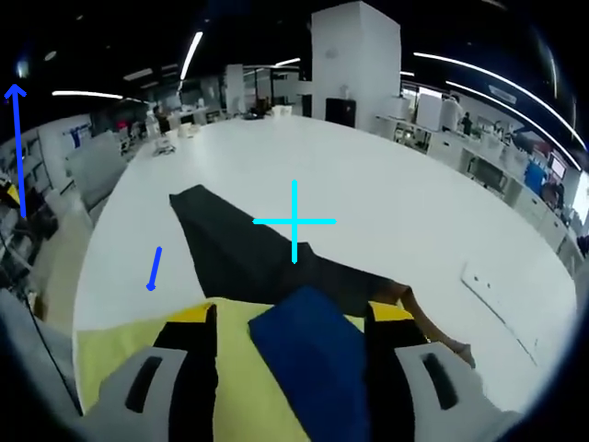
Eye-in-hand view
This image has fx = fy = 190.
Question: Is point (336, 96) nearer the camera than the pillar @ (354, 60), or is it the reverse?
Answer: pillar @ (354, 60)

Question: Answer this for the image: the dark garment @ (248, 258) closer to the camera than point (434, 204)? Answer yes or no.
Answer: yes

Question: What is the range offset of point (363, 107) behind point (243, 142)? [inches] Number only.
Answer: 53.9

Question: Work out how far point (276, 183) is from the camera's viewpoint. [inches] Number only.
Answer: 16.5

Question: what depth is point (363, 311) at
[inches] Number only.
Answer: 7.3

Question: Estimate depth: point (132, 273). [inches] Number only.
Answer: 8.6

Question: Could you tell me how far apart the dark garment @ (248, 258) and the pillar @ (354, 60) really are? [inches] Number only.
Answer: 110.3

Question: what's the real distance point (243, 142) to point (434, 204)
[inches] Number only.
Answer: 27.4

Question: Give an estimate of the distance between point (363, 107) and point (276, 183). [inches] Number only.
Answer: 94.3

